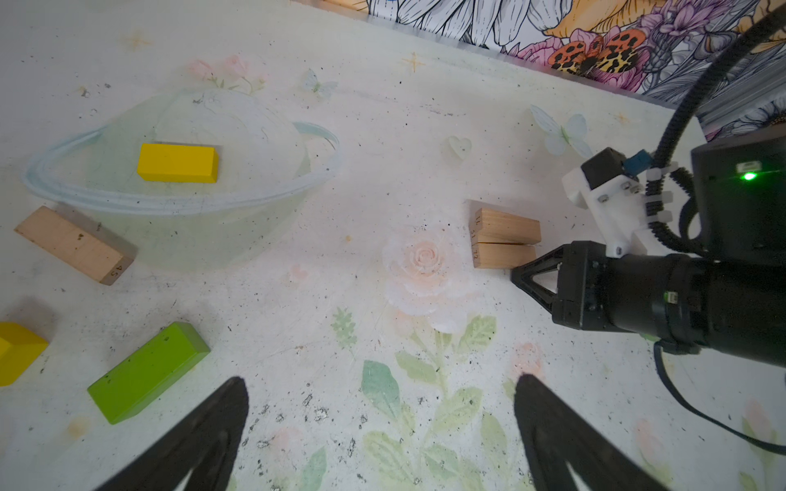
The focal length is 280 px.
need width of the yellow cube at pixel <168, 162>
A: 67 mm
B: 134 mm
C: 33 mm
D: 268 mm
C
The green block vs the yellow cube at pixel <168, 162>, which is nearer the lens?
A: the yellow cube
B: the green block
B
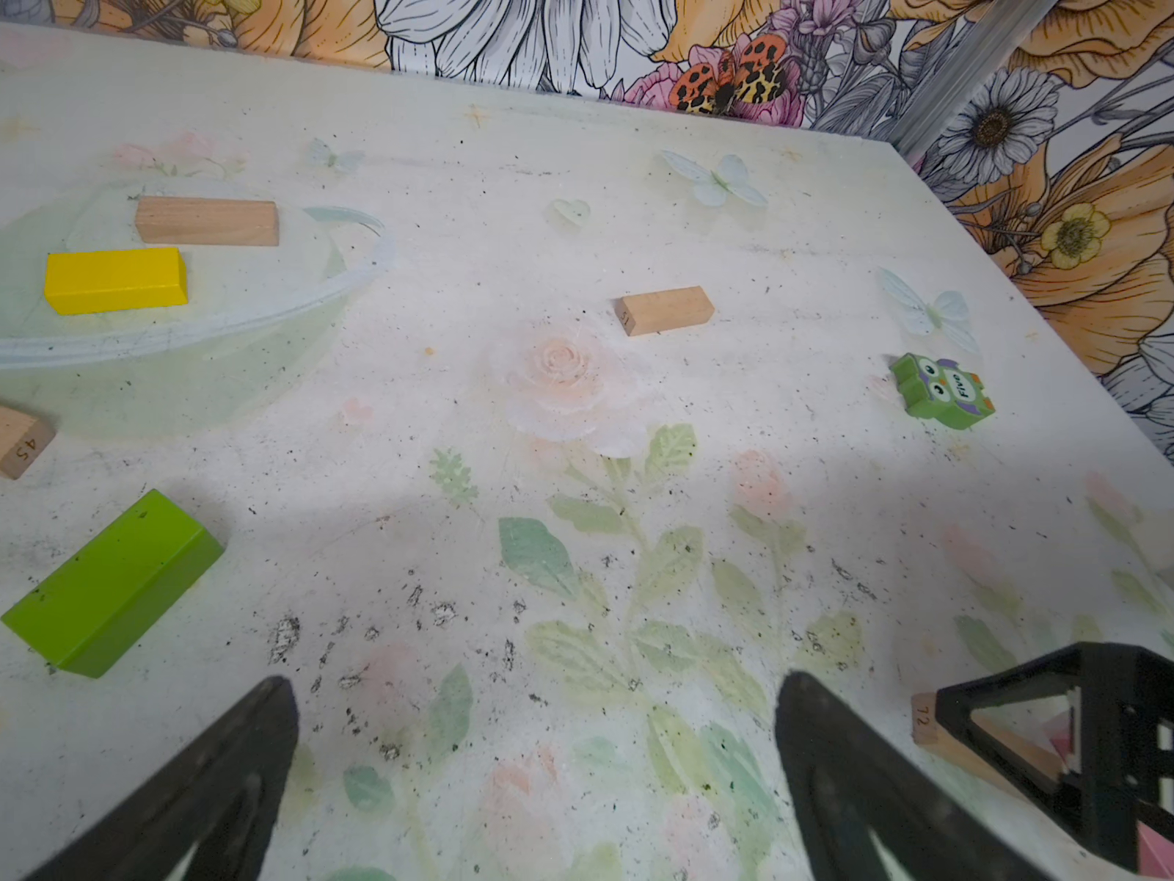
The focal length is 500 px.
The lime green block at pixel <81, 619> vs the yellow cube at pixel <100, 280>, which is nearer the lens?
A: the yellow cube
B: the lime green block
B
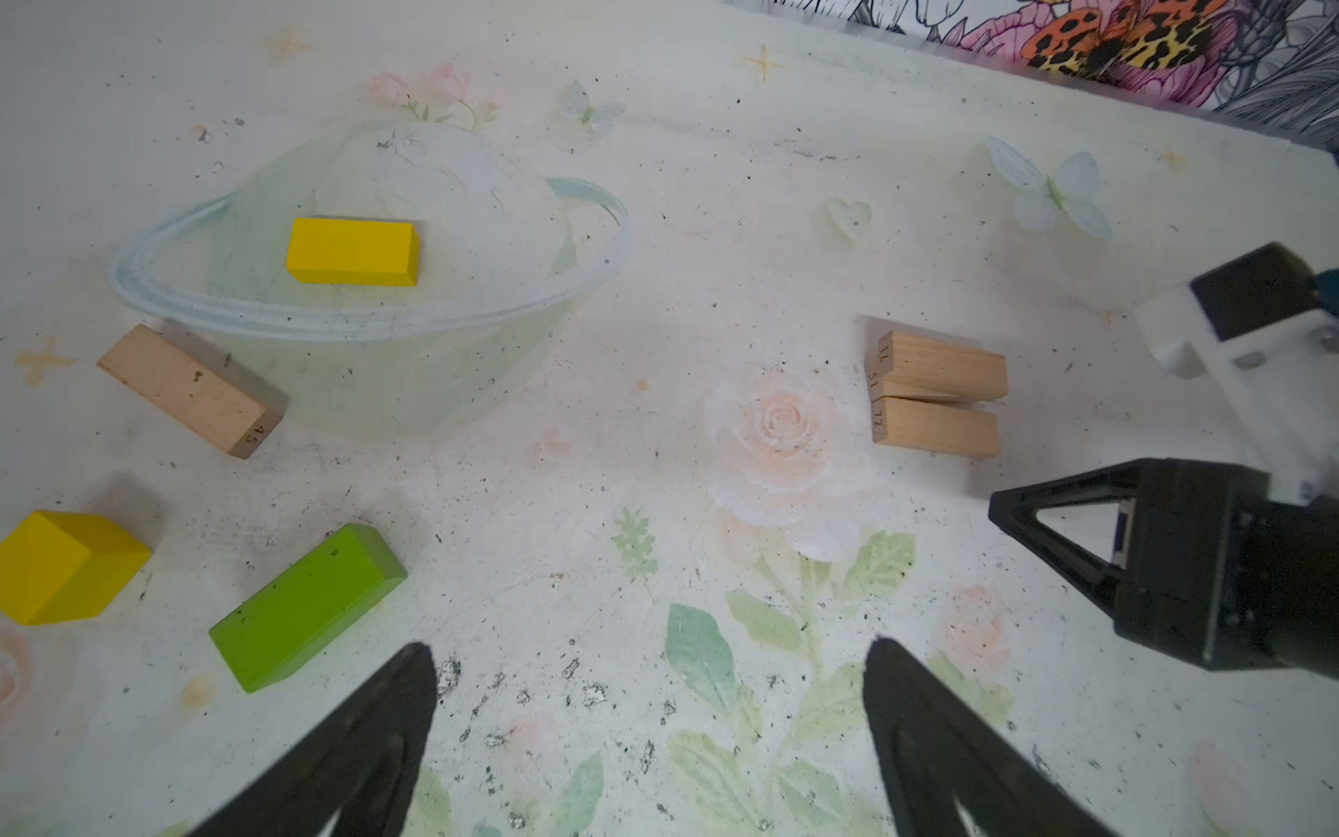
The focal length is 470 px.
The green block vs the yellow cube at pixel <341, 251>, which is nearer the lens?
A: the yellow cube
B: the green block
B
